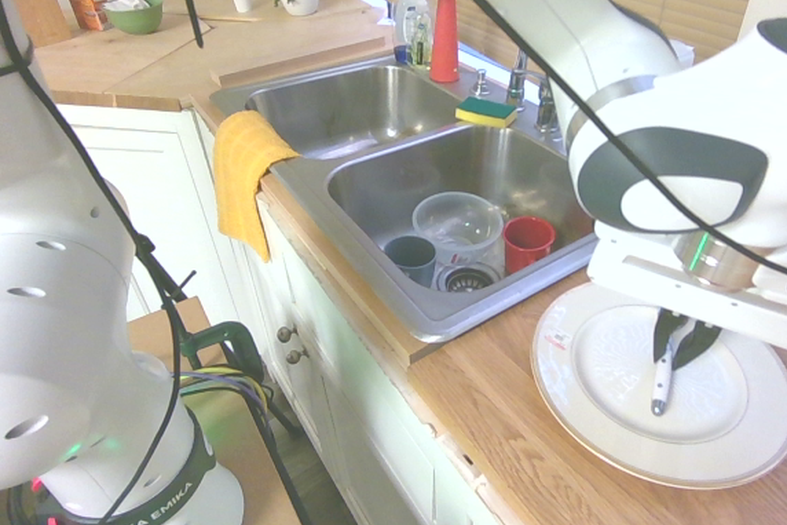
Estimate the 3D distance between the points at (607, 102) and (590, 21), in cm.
8.2
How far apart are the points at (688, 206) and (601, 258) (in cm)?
15.7
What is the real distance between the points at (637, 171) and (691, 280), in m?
0.182
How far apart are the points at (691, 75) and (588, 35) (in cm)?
9.3
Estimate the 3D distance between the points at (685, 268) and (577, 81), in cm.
18.5
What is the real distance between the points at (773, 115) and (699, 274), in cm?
15.8
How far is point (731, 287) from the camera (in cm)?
41.5
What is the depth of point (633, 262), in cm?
46.5
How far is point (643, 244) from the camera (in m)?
0.444
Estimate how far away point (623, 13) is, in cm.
39.4
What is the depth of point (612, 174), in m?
0.321
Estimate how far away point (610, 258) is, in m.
0.472
